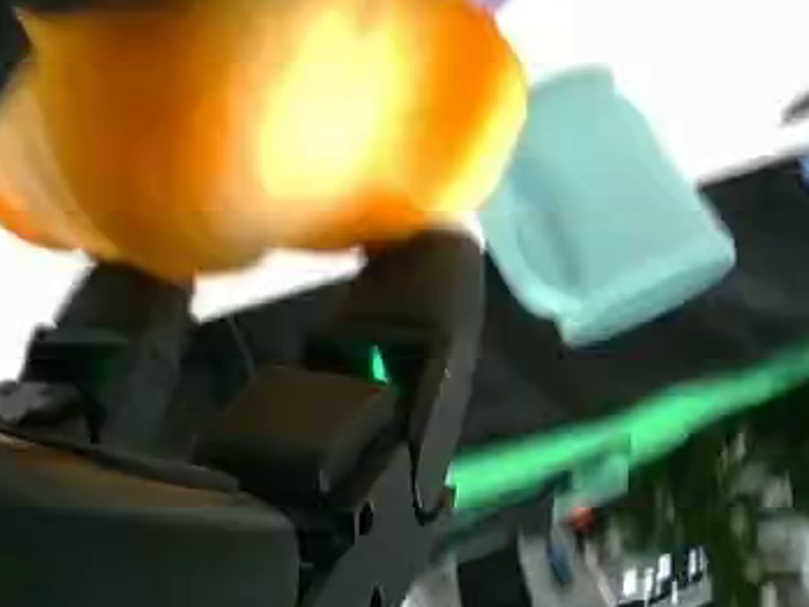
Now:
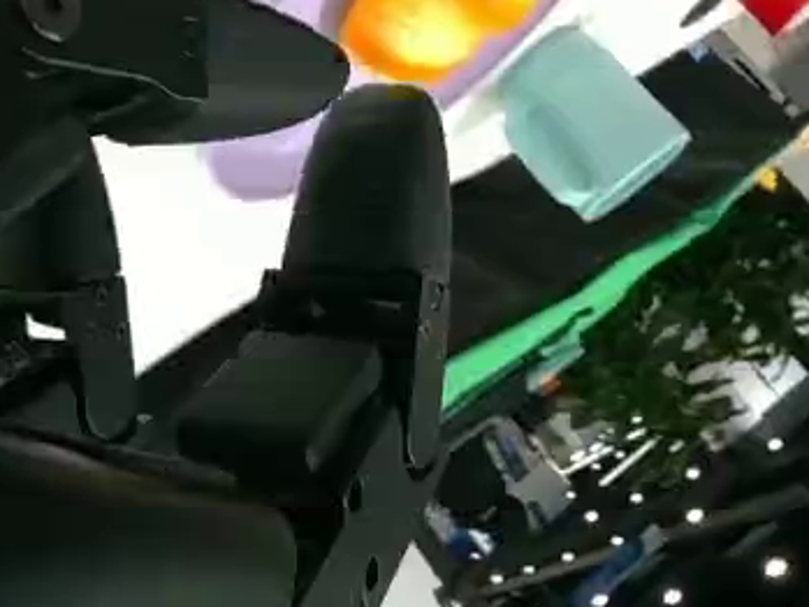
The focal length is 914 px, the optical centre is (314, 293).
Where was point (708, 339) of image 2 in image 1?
[790, 500]
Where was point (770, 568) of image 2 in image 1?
out of view
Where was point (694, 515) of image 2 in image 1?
out of view
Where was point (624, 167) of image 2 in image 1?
[625, 273]
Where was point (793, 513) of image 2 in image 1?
out of view
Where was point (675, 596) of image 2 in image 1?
out of view
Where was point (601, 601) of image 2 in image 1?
out of view
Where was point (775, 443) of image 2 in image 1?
out of view
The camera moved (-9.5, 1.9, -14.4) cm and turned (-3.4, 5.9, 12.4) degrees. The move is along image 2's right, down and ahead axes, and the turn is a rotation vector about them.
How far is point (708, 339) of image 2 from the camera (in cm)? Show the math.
Match in image 1: (790, 500)
Lens distortion: small
Without the rotation = (790, 500) rotated by (3.4, -5.9, -12.4) degrees = (699, 345)
Parallax in x = 699 - 708 = -9 px, too small to triangulate
Depth by eye ≈ 411.1 cm
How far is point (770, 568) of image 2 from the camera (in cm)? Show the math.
Match in image 1: out of view, so can't triangulate
Depth by eye ≈ 466.8 cm
